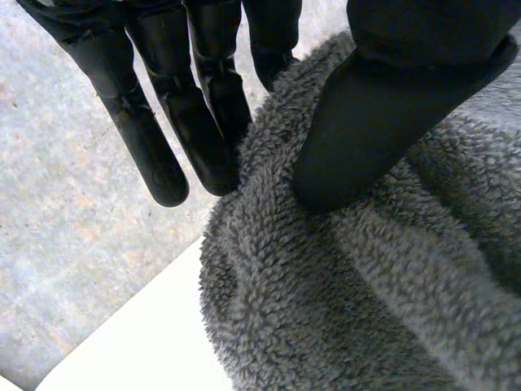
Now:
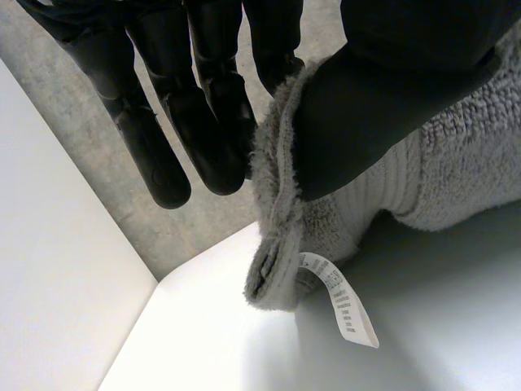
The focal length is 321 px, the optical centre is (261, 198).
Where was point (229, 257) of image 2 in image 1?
[103, 352]
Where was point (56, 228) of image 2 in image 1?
out of view
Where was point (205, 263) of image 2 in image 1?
[81, 362]
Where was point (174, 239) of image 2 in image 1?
[43, 341]
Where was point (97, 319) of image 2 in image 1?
out of view
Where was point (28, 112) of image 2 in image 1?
out of view
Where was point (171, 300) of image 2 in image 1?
out of view
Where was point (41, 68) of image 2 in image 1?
out of view
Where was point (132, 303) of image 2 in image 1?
out of view
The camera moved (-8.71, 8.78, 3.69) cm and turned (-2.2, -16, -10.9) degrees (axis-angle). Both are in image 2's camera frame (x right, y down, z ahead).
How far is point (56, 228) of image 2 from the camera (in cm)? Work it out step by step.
Match in image 1: out of view, so can't triangulate
Estimated depth: about 44.5 cm
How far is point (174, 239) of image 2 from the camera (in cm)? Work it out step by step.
Match in image 1: (43, 341)
Lens distortion: small
Corrected for the turn = (43, 341) rotated by (2.2, 16, 10.9) degrees = (139, 279)
Shift in y = 279 - 239 = 40 px
Pixels from centre = 279 - 198 = 81 px
Depth = (focal length * move down - pixels from centre * move ahead) / shift = (321 * 8.78 - 81 * 3.69) / 40 = (2818.38 - 298.89) / 40 = 2519.49 / 40 = 63.0 cm
